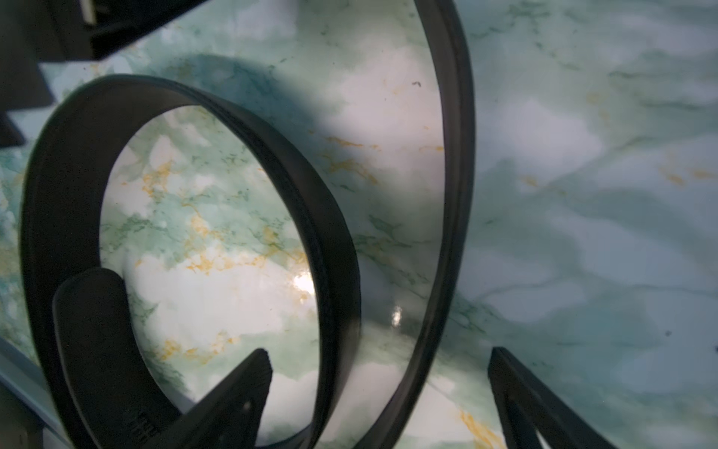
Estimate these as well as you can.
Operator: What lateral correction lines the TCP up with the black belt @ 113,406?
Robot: Left 16.1 cm
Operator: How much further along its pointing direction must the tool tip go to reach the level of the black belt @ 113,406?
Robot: 2.7 cm
